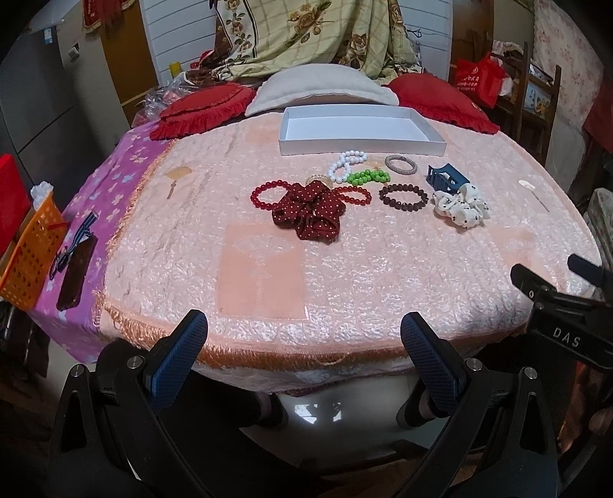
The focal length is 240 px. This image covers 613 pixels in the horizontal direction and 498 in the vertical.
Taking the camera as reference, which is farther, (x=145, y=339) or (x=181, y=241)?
(x=181, y=241)

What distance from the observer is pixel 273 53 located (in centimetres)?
82.4

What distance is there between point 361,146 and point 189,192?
1.068ft

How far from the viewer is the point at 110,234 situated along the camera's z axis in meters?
0.347

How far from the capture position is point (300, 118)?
0.539 m

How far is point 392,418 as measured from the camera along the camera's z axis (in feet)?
1.598

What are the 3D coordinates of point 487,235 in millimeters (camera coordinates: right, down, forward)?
(269, -23, 269)

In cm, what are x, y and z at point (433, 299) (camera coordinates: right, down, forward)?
(14.1, 5.2, 22.4)

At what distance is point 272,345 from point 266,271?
8.5cm

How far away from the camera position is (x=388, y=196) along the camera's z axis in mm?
332

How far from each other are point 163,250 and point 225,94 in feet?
1.756

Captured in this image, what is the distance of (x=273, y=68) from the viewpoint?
81.0 cm

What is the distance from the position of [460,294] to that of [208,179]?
0.434 m

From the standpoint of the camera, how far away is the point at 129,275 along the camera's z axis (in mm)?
272

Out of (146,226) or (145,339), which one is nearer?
(145,339)

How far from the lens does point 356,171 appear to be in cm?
37.7

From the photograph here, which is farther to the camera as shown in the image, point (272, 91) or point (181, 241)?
point (272, 91)

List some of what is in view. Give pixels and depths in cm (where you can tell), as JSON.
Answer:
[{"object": "shallow white box", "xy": [360, 146], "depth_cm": 40.2}, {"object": "dark brown bead bracelet", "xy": [403, 197]}, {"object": "dark case", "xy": [75, 274]}, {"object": "white bead bracelet", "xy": [347, 163]}, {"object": "maroon dotted scrunchie", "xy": [308, 217], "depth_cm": 28.0}, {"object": "grey woven bangle", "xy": [400, 165]}]
